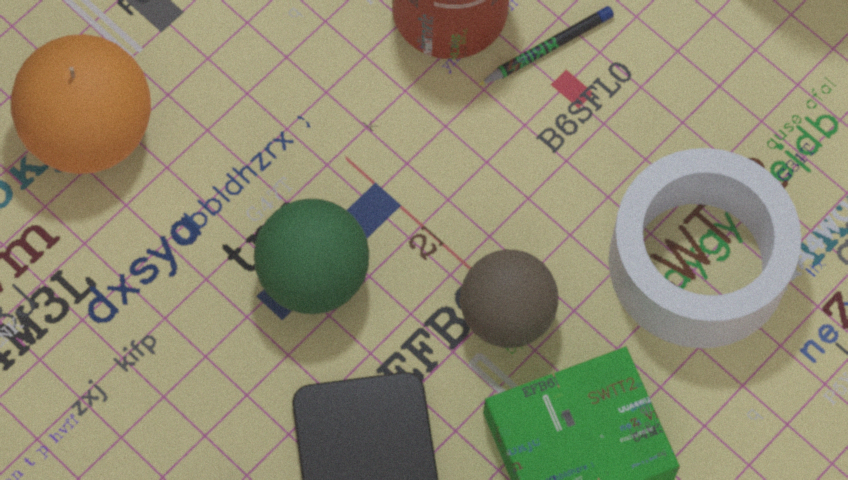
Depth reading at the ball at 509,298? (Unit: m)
1.35 m

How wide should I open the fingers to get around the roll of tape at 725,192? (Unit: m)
0.10 m

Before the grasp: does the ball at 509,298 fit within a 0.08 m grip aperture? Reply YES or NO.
YES

